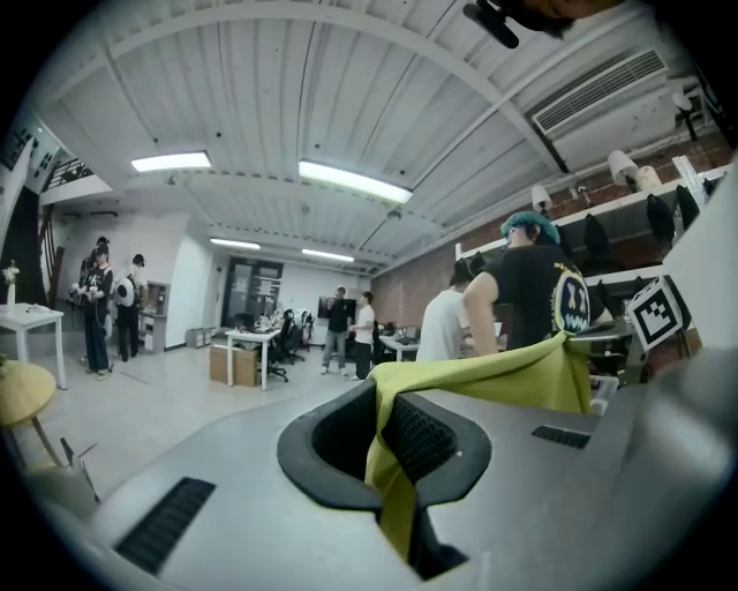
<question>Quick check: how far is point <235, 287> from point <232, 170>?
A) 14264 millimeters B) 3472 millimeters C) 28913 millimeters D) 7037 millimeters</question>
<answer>B) 3472 millimeters</answer>
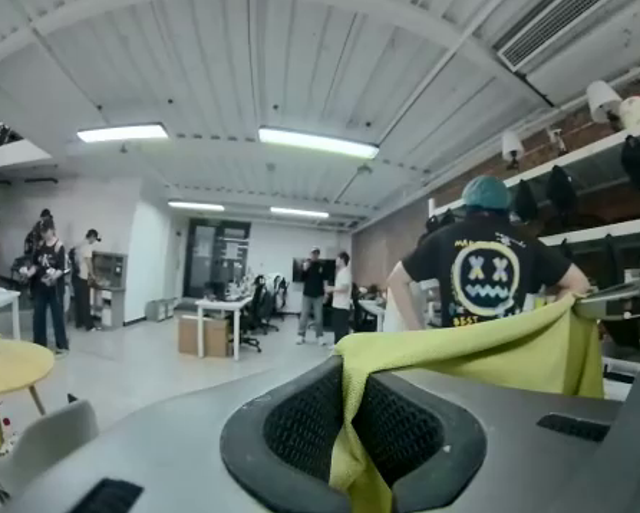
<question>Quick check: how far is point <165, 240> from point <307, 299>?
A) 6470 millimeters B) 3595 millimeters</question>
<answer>B) 3595 millimeters</answer>
